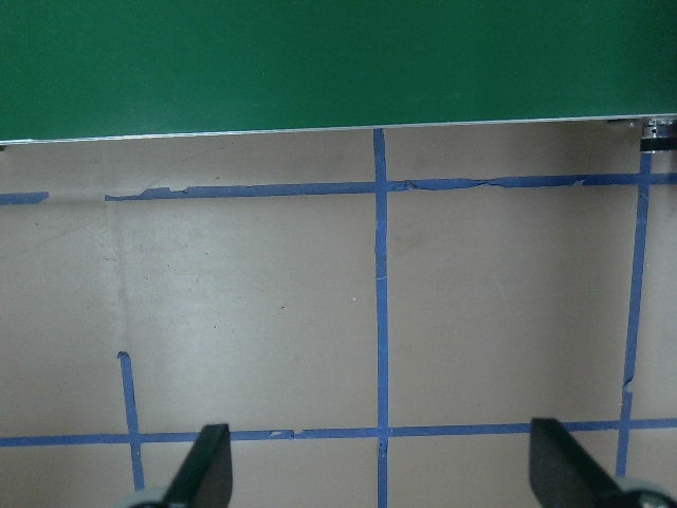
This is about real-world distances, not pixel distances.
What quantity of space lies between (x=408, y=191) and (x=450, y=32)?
0.452 feet

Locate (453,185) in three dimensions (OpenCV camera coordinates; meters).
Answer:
(0.097, -0.059, 0.440)

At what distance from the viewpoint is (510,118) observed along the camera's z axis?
0.358m

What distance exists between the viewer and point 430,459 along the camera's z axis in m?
0.485

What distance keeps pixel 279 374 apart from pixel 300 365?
0.022 meters

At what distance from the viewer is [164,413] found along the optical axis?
476mm

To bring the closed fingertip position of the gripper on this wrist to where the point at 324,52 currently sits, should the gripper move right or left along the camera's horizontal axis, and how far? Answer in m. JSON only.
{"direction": "left", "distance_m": 0.026}

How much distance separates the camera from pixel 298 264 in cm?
45.2

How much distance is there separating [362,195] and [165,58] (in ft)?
0.630

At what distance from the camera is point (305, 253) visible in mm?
450

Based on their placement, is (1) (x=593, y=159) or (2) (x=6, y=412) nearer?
(1) (x=593, y=159)

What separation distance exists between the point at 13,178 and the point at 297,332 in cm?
29.3

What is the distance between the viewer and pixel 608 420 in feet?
1.567

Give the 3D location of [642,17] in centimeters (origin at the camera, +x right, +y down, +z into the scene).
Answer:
(21.4, -16.8, 34.8)

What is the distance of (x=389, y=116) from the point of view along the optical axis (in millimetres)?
359

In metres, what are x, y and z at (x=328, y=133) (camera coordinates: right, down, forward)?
(-0.014, -0.103, 0.432)

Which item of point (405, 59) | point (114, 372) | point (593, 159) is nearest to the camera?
point (405, 59)

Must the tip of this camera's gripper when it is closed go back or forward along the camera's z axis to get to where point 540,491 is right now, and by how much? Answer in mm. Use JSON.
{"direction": "back", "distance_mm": 22}

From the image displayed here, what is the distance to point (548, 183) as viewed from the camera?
0.439m

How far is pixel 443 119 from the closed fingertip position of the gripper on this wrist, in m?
0.261

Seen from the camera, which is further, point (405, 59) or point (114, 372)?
point (114, 372)

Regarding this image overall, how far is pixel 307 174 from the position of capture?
0.438 metres

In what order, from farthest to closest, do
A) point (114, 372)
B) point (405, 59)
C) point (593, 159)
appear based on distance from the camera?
point (114, 372)
point (593, 159)
point (405, 59)

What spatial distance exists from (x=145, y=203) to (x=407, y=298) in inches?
10.04

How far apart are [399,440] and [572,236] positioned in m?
0.255

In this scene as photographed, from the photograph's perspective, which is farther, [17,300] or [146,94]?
[17,300]

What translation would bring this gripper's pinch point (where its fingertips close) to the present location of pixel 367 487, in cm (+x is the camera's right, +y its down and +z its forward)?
(1.2, 17.7, 33.0)
